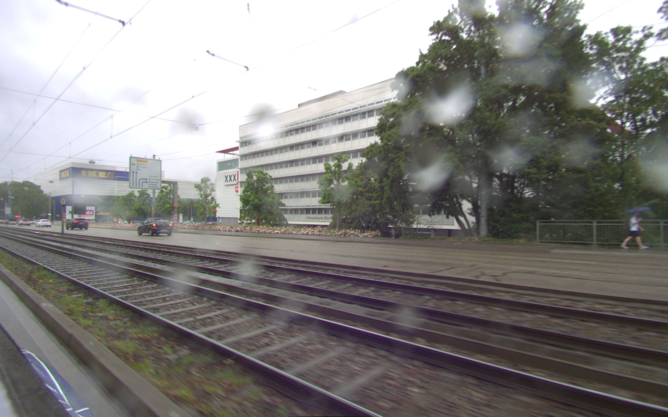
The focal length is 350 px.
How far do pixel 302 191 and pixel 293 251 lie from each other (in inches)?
2299

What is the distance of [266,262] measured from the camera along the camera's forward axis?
1175cm

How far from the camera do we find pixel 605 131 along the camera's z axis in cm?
1744

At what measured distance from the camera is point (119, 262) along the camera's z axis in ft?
39.4

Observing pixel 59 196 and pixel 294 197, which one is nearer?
pixel 59 196

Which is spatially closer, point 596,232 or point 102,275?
point 102,275

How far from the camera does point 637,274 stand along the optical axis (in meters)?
8.67

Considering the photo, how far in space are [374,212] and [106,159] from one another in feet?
102

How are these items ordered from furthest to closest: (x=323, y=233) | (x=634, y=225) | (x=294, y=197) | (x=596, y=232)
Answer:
(x=294, y=197)
(x=323, y=233)
(x=596, y=232)
(x=634, y=225)

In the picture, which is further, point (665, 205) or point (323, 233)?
point (323, 233)

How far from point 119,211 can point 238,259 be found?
68716 mm

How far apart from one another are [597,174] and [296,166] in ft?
204

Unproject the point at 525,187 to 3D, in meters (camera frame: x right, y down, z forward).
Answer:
(12.65, -1.25, 22.28)

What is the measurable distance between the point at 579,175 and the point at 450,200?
695 centimetres

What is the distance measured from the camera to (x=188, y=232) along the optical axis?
1461 inches

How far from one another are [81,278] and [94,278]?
11.8 inches

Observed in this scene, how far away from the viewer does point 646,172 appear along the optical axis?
57.4 ft

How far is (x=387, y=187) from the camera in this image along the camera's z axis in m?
24.6

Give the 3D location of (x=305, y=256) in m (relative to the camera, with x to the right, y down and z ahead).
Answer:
(-0.89, 1.82, 13.24)

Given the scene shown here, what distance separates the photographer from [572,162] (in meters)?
17.4

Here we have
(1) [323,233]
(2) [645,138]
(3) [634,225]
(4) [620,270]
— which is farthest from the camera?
(1) [323,233]

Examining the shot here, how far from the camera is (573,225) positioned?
1781 cm

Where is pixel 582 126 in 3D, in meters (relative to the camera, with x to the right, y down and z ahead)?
(12.59, -3.90, 17.20)
